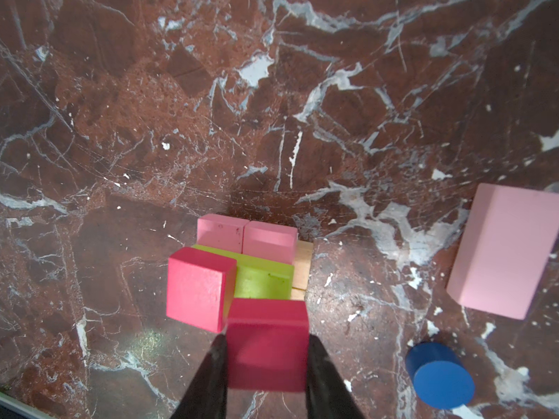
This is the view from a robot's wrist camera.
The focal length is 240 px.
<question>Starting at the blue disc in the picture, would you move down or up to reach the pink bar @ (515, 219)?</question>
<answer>up</answer>
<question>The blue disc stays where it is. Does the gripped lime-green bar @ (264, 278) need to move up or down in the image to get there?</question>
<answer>down</answer>
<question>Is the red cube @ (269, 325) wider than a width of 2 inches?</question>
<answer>no</answer>
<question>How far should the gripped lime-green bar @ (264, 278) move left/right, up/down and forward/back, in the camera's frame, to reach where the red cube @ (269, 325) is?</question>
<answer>0.1 inches right, 0.3 inches down and 1.3 inches back</answer>
